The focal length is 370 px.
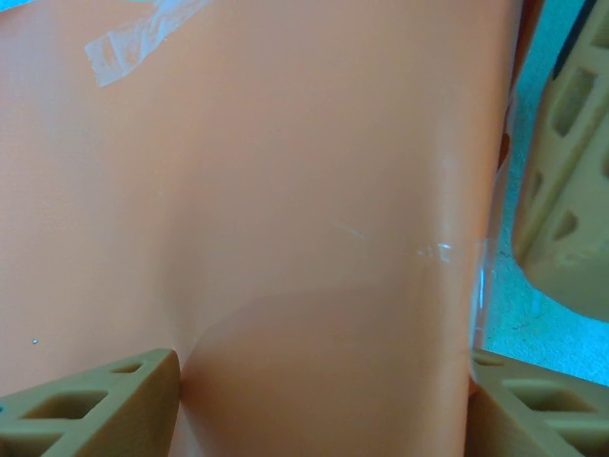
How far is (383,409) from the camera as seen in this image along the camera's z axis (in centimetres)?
6.8

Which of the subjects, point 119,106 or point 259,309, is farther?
point 119,106

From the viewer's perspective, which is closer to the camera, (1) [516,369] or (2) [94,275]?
(1) [516,369]

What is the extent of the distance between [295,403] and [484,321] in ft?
0.265

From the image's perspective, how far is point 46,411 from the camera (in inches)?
2.65

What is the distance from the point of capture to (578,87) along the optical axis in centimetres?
6.4

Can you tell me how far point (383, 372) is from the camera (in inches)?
2.72

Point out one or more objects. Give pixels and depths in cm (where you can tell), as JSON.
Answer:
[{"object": "squarish bright orange parcel", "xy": [285, 190], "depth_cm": 8.5}, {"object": "clear tape strip", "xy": [143, 38]}]

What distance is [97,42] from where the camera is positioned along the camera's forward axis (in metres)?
0.117

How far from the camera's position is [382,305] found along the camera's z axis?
0.072 m

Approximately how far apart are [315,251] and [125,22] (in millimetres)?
95

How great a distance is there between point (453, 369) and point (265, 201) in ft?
0.170

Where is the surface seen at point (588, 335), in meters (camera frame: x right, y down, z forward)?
(0.089, 0.034, 0.113)

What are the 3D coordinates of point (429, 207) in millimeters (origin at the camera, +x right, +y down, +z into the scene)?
(24, -4, 70)

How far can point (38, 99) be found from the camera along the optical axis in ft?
0.406

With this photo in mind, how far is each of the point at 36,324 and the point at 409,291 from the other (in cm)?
11.9

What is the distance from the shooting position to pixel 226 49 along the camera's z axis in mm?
97
